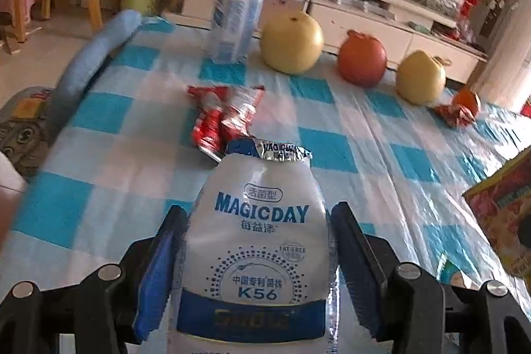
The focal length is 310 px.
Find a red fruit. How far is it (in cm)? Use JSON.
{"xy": [363, 61], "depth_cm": 40.6}
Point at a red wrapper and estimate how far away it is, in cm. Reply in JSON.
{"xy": [224, 117], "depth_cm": 26.5}
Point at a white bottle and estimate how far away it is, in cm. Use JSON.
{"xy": [239, 15], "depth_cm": 34.8}
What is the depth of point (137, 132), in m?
0.263
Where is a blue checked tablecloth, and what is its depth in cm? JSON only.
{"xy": [372, 150], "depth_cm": 32.1}
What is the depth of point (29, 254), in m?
0.152
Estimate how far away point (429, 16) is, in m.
1.380
